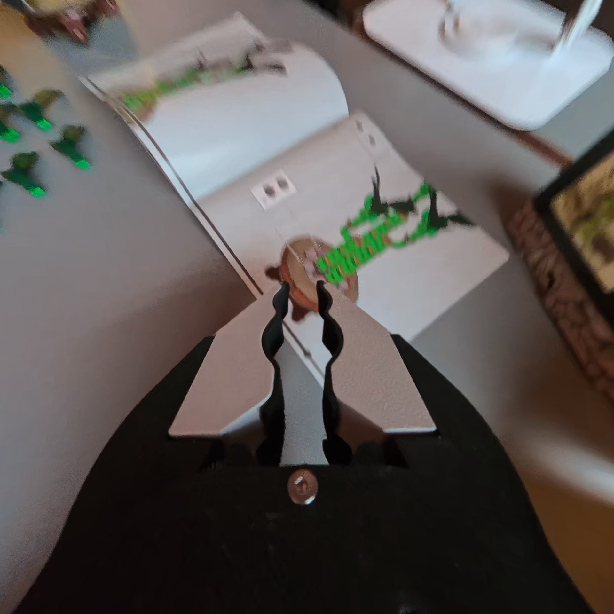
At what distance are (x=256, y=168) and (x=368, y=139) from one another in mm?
102

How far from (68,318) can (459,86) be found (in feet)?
1.30

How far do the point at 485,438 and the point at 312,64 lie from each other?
12.22 inches

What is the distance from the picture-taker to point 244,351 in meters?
0.09

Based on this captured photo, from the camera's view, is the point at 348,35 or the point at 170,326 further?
the point at 348,35

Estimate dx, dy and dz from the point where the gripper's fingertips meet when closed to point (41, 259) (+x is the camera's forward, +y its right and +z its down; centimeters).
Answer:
(4.8, -20.6, -2.4)

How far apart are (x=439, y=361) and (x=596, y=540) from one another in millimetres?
121

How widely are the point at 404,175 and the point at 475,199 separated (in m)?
0.06

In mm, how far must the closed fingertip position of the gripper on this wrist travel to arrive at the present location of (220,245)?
89

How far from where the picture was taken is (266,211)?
0.21 meters

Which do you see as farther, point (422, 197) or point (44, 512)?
point (422, 197)

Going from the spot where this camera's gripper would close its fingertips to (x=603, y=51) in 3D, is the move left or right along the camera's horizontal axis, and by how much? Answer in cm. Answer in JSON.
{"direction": "right", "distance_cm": 30.5}

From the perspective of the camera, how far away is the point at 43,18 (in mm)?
268

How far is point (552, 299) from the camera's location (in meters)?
0.18

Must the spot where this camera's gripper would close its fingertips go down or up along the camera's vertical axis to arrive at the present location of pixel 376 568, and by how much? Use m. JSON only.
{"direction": "down", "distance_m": 0.054}

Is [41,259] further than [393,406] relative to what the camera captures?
Yes

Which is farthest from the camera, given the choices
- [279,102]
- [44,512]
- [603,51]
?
[603,51]

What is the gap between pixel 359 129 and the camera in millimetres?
228

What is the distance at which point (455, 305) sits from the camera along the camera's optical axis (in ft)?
0.61

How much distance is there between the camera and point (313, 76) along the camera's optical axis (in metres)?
0.23

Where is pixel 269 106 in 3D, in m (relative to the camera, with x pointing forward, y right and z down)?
(0.226, -0.033, -0.176)

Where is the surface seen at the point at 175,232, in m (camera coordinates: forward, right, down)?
(0.208, -0.107, -0.060)

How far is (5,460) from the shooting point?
0.16m

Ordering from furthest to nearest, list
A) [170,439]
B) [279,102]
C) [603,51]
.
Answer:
[603,51] > [279,102] > [170,439]

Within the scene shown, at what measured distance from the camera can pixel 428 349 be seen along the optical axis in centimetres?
17.8

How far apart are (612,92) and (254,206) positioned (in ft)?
1.21

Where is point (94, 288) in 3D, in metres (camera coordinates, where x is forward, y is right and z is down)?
(0.193, -0.159, -0.014)
